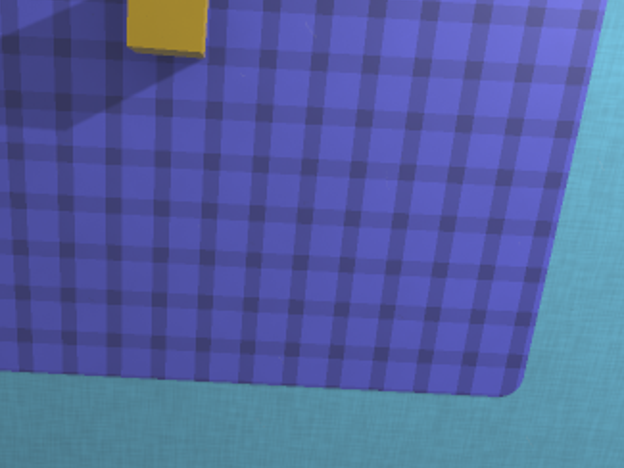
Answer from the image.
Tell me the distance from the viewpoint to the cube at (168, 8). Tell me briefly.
I'd estimate 10.8in.
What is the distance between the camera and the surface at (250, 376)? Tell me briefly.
It's roughly 13.6in from the lens.
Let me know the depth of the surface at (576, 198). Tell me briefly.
Depth: 13.8in.
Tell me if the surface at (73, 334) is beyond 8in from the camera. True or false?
True
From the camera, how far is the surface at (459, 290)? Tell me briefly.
Somewhere near 13.9in.
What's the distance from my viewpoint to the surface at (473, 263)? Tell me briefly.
Roughly 13.8in from the viewpoint.
